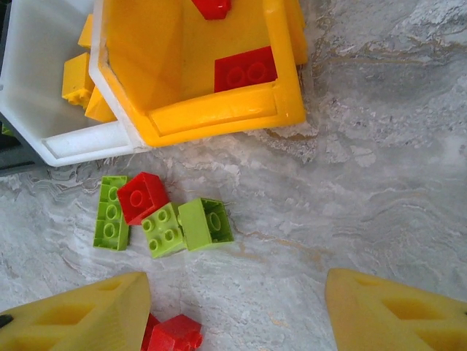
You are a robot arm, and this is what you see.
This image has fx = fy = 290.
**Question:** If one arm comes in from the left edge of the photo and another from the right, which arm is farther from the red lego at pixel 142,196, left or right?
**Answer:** right

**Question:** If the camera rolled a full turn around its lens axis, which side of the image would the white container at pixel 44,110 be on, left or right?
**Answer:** left

